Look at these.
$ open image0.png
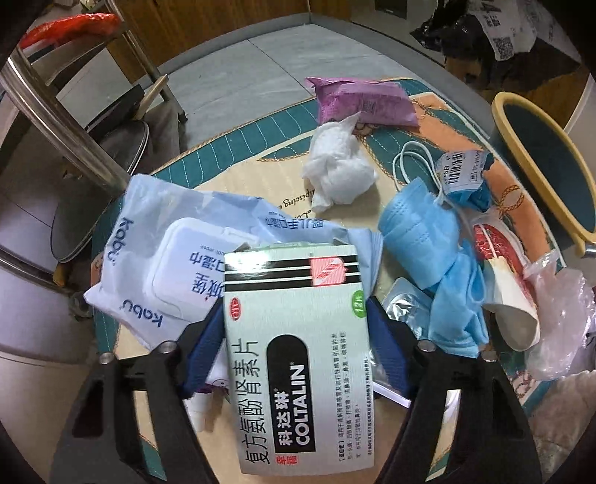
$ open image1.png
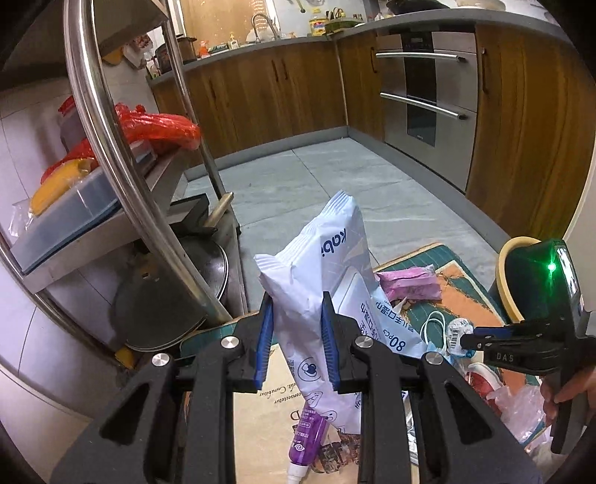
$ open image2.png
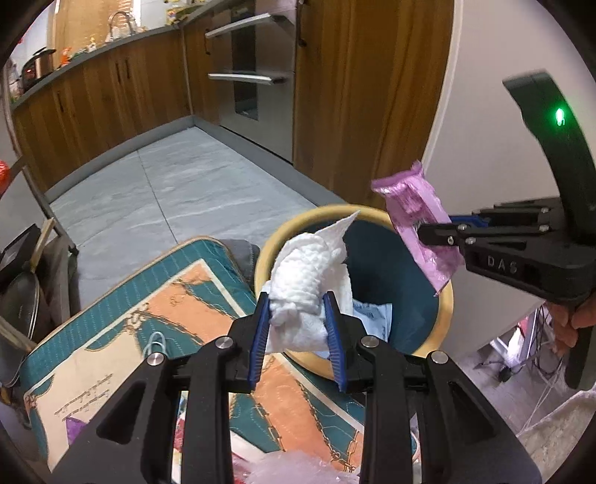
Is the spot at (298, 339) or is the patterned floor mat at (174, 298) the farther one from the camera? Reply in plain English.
Comparing how far the spot at (298, 339) and the patterned floor mat at (174, 298) are from the camera, the farther is the patterned floor mat at (174, 298).
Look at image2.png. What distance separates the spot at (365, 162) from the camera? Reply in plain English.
In camera coordinates, the spot at (365, 162) has a depth of 499 mm.
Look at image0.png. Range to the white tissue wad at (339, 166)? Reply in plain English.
The depth of the white tissue wad at (339, 166) is 147 mm.
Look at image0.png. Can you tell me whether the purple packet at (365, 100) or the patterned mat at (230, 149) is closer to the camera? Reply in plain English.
Comparing the purple packet at (365, 100) with the patterned mat at (230, 149), the nearer to the camera is the purple packet.
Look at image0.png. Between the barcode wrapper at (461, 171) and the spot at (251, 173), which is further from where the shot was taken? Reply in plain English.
Of the spot at (251, 173) and the barcode wrapper at (461, 171), the camera is farther from the spot at (251, 173).
